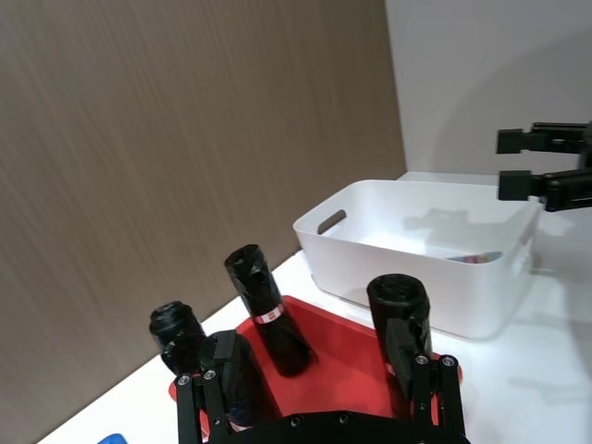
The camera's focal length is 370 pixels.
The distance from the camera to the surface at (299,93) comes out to 66.8 cm.
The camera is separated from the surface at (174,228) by 53.4 cm.
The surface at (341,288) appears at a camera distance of 53.7 cm.
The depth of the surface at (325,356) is 44.9 cm.
